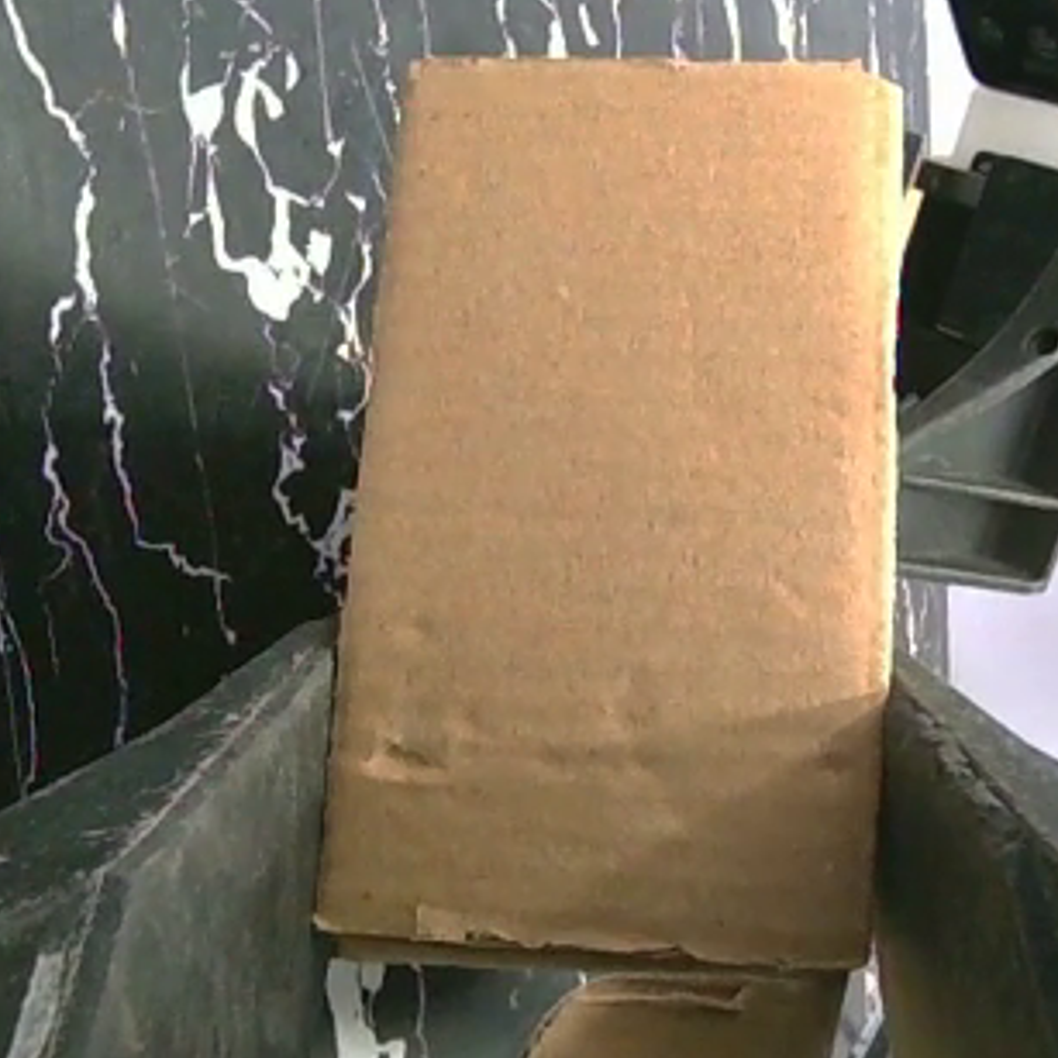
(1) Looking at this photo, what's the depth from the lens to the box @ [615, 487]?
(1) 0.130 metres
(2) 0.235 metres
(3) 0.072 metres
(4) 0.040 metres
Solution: (1) 0.130 metres
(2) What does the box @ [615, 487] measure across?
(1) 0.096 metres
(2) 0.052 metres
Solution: (2) 0.052 metres
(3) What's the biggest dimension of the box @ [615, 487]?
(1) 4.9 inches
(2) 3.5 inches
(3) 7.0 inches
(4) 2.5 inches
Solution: (2) 3.5 inches
